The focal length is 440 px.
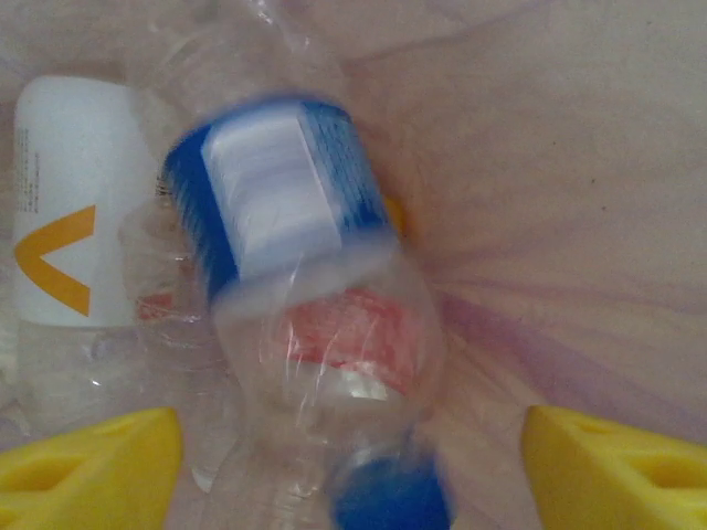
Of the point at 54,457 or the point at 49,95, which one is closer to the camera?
the point at 54,457

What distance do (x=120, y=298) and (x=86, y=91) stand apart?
0.08 meters

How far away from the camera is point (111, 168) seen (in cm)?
17.3

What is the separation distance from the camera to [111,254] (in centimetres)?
17.4

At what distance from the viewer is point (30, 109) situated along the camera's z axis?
168 mm

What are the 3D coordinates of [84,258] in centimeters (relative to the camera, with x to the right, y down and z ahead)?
(-10.4, -0.3, 17.0)

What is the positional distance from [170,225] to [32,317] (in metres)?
0.07

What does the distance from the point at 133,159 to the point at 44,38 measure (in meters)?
0.05

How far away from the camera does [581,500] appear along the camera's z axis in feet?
0.23

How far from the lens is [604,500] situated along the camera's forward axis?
6.5cm

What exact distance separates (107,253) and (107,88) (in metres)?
0.07

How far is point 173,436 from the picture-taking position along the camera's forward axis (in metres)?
0.09

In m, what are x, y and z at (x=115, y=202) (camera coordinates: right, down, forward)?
(-0.094, -0.026, 0.174)

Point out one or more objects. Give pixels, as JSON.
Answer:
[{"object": "blurred blue-labelled bottle", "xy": [276, 199]}]

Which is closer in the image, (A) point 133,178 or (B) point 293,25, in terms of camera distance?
(B) point 293,25

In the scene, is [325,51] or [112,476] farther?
[325,51]

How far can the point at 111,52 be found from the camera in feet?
0.56

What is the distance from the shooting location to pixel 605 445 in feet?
0.23
